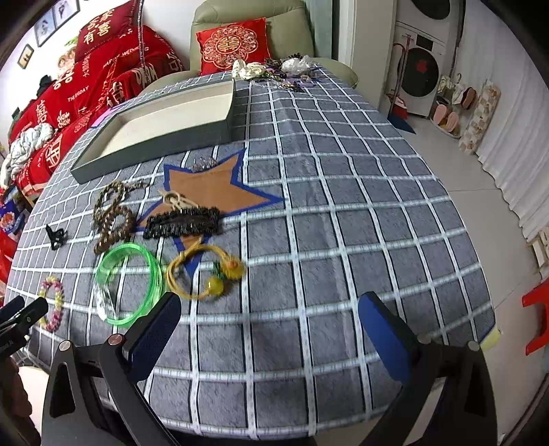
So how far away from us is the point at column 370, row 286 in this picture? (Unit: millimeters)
143 millimeters.
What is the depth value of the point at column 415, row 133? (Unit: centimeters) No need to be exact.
124 centimeters.
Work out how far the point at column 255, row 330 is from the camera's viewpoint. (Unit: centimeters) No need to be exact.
13 centimeters.
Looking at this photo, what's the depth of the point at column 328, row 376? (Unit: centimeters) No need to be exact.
11 centimeters.
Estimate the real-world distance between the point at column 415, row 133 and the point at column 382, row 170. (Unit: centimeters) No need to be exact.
163 centimeters.
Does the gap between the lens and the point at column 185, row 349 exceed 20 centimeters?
No.
